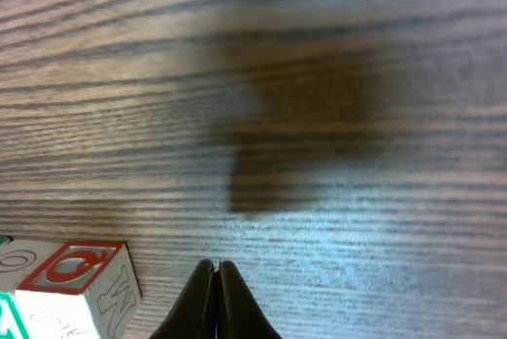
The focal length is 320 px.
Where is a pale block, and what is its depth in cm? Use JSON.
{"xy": [78, 296], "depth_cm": 10.4}
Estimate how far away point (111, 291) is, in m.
0.117
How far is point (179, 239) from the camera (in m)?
0.121
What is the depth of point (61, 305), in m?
0.107
